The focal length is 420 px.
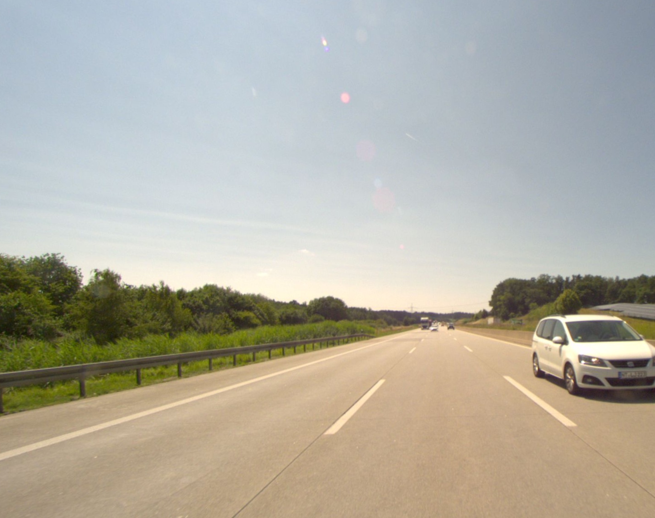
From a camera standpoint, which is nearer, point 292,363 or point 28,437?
point 28,437

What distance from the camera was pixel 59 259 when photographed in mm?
49217

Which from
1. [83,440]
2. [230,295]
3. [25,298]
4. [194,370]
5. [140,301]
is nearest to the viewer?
[83,440]

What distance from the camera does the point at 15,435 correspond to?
27.1 feet

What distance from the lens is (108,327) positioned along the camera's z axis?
41.7 m

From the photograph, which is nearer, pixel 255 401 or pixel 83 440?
pixel 83 440

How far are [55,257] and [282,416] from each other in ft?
158

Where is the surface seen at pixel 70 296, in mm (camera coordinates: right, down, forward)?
(-23476, 4140, 47566)

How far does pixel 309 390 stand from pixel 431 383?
3.36 meters

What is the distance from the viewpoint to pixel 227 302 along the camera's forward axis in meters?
84.7

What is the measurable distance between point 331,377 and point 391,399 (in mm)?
5003

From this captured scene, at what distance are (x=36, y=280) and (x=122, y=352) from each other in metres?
27.2

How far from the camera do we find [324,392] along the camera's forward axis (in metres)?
10.8

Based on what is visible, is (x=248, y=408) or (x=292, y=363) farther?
(x=292, y=363)

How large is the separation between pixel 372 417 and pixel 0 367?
1240 cm

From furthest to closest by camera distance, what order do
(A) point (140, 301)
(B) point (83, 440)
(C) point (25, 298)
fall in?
1. (A) point (140, 301)
2. (C) point (25, 298)
3. (B) point (83, 440)

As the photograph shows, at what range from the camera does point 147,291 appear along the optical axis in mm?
50942

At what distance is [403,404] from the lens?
8213mm

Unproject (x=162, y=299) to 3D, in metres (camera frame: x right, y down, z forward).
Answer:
(-16.82, 4.78, 51.00)

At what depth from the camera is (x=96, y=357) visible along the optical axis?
17.8m

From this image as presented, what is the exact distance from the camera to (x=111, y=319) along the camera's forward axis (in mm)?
40976

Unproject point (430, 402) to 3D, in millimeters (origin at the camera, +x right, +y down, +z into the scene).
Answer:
(2203, 3030, 8347)

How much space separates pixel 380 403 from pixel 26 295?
127 ft
